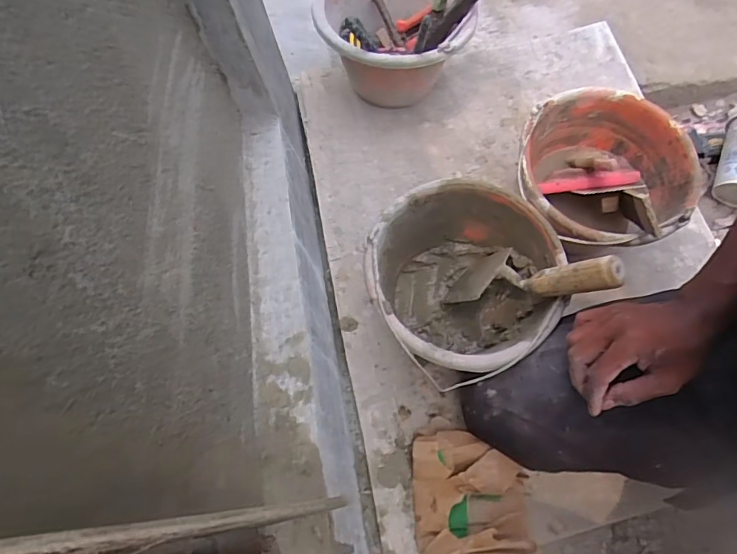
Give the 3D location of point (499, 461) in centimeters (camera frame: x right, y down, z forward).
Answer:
(16.5, 22.7, 60.5)

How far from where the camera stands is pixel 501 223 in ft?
2.119

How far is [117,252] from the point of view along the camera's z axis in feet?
0.990

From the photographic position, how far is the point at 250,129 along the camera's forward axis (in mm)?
635

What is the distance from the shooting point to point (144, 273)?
32.9cm

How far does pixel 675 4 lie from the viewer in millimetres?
982

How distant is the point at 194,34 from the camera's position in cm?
51.8

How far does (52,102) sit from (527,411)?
0.495 meters

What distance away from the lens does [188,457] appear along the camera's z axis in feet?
1.131

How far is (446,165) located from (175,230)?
0.528 metres

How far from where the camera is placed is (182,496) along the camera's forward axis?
0.325 meters

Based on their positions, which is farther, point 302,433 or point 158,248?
point 302,433

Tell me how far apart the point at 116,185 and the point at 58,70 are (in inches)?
2.73

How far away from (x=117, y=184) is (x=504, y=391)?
43.3 centimetres

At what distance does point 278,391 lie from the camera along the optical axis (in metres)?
0.497

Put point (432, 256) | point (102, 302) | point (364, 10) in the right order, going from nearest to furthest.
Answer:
point (102, 302) < point (432, 256) < point (364, 10)

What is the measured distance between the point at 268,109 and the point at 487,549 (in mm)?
590

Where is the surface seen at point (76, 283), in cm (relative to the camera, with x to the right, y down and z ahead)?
(-14.7, 0.2, 26.2)

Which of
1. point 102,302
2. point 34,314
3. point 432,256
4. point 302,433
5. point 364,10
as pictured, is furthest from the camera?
point 364,10

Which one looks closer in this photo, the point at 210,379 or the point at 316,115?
the point at 210,379

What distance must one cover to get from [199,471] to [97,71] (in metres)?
0.273

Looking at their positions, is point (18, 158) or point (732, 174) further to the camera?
point (732, 174)

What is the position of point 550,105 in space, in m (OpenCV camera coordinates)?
(0.260, -0.244, 0.654)
